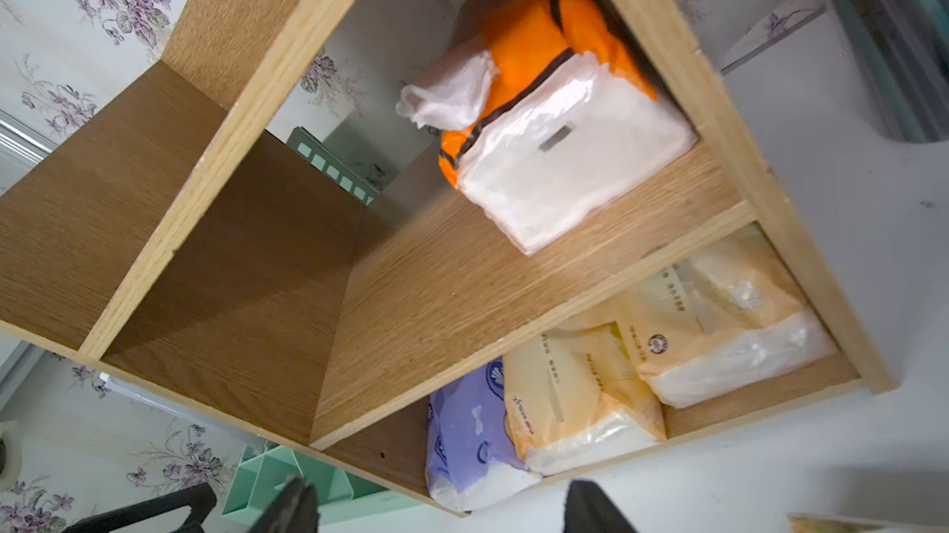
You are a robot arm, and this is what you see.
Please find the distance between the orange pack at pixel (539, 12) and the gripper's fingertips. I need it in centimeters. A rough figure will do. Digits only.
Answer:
19
